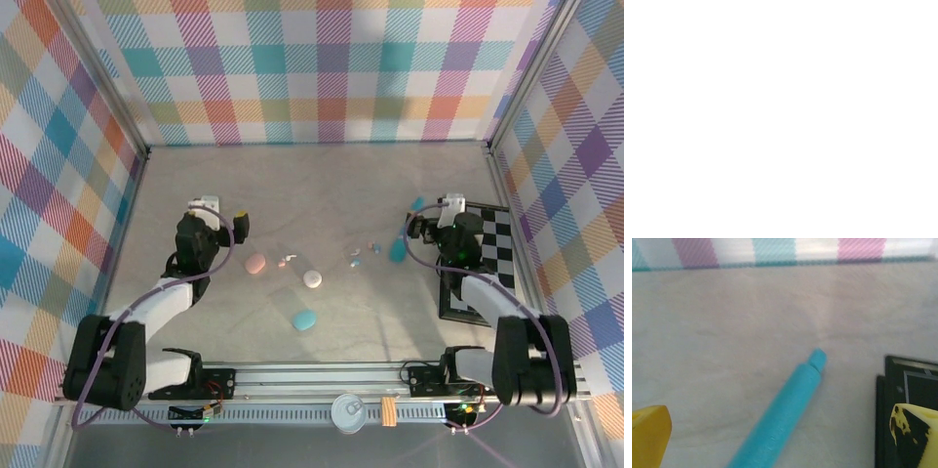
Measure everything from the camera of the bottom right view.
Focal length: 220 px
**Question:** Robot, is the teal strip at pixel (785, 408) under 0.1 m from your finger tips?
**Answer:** no

